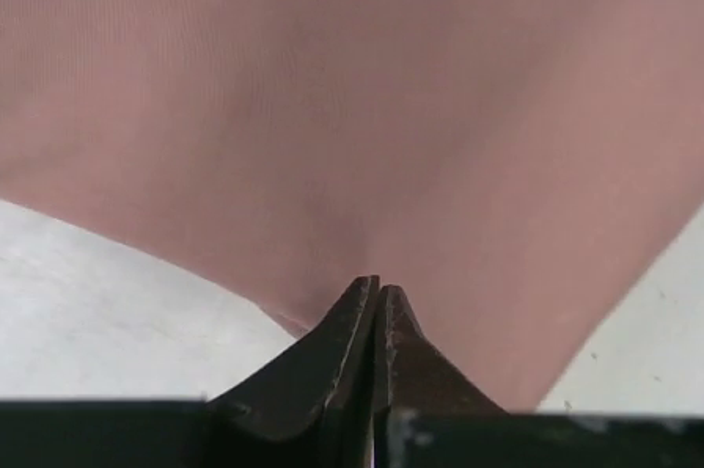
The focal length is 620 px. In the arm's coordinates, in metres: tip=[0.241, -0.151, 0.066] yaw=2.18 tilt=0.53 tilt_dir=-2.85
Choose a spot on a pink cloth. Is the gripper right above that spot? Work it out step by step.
Pink cloth: pixel (371, 46)
Spot straight below the gripper: (361, 235)
Offset right in the picture ≈ 0.004 m
Offset up in the picture ≈ 0.055 m
Picture right, in the arm's axes = (cos(yaw), sin(yaw)) = (cos(2.18), sin(2.18)) = (-0.572, 0.820)
Picture up, in the arm's axes = (-sin(yaw), cos(yaw)) = (-0.820, -0.572)
Move = offset right × picture right + offset up × picture up = 0.004 × (-0.572, 0.820) + 0.055 × (-0.820, -0.572) = (-0.047, -0.028) m
Target = tip + move = (0.241, -0.151) + (-0.047, -0.028) = (0.194, -0.179) m
Distance to move = √((-0.047)² + (-0.028)²) = 0.055 m
Lined up (within 0.02 m)? 0.055 ≥ 0.02, so no
